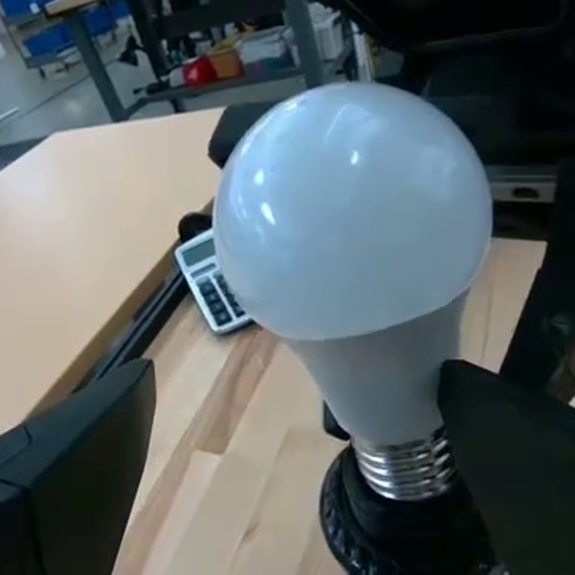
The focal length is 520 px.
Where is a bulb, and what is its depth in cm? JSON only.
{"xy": [355, 200], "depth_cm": 8.9}
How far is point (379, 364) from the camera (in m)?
0.103
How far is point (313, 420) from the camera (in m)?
0.431
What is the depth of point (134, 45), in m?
3.220
